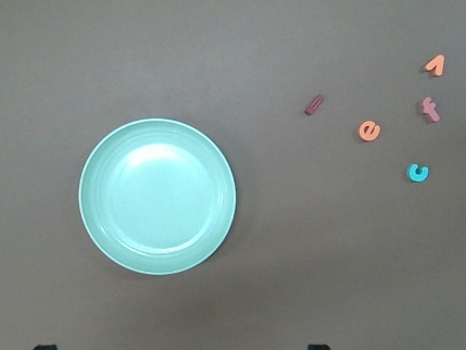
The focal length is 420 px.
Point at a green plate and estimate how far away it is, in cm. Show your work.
Location: (158, 190)
Opposite edges: (78, 196), (235, 196)
Apparent span = 235 - 78 = 157 px
Physical span ≈ 19.7 cm
Depth = focal length × physical span / apparent span = 420 × 19.7 / 157 = 52.7 cm
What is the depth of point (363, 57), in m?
0.535
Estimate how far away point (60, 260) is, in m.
0.562
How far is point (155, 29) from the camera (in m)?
0.530
